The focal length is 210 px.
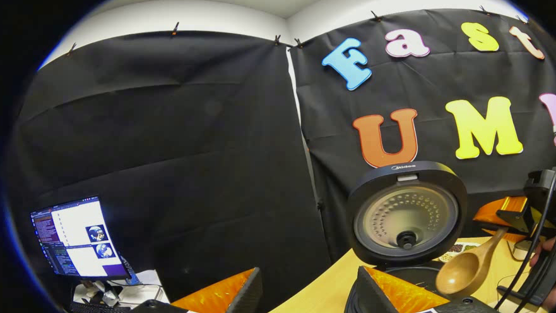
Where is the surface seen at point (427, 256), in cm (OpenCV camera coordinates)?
(27.9, 21.0, 25.8)

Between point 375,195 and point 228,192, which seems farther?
point 228,192

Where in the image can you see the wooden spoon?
[467,269]

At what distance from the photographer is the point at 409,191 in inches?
9.86

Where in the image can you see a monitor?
(76,237)

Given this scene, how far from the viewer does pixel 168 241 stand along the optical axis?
2.114 feet

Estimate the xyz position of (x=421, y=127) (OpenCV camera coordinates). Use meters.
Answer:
(0.593, -0.164, 0.690)

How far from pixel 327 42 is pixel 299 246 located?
134.1 cm

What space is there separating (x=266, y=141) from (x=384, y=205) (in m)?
0.745

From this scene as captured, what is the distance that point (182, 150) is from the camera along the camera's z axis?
2.431 ft

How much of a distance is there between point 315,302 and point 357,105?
94.0 cm

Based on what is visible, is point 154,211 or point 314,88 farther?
point 314,88

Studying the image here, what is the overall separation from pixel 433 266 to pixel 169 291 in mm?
941

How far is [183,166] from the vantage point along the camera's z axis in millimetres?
736

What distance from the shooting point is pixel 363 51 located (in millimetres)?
866

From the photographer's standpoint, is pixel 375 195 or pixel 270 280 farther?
pixel 270 280

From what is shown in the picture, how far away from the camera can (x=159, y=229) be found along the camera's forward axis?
63.8 cm

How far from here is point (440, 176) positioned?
209 mm

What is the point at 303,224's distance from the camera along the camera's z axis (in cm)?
101.5
